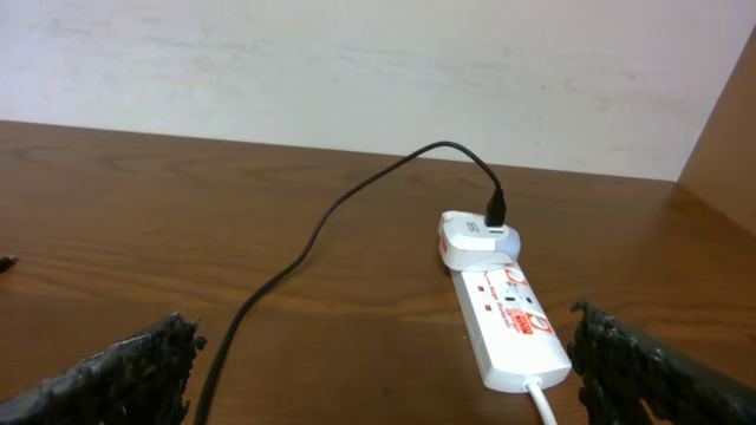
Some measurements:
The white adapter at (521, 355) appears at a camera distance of 275 mm.
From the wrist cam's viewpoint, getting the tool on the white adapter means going down.
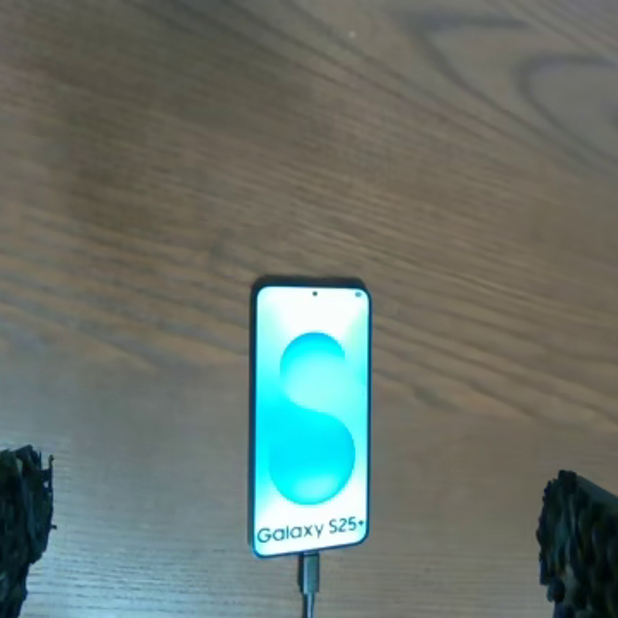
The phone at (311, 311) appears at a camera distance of 332 mm.
